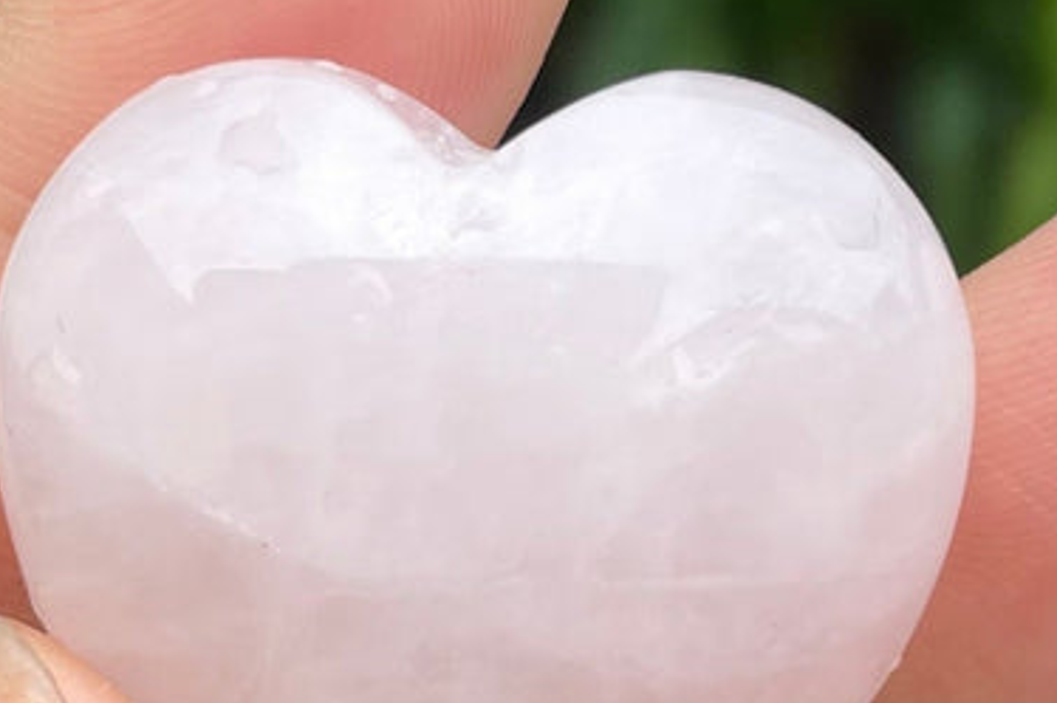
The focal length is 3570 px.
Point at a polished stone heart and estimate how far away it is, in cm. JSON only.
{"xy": [484, 470], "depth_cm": 11.2}
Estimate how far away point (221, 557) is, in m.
0.112
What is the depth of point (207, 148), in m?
0.114
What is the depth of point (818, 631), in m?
0.114
